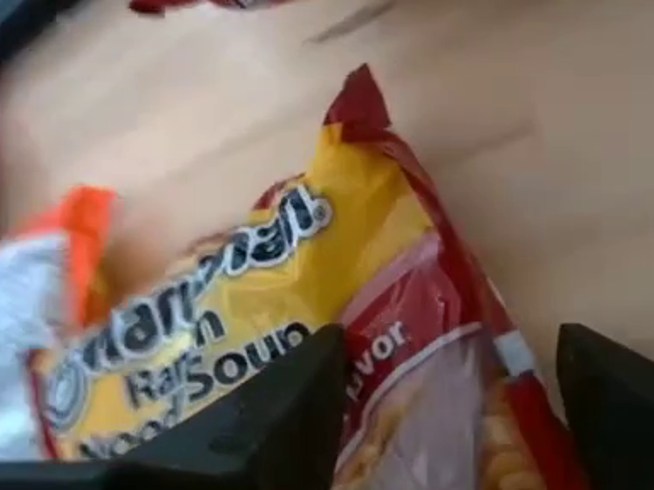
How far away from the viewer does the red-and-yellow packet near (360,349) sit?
4.1 inches
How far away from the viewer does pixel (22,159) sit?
11.1 inches
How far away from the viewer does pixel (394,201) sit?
4.2 inches
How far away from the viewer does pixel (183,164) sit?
7.9 inches
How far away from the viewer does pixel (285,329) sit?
4.5 inches
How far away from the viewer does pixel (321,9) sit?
6.7 inches
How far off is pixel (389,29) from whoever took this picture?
5.9 inches
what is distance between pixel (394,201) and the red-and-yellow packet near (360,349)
1.1 inches
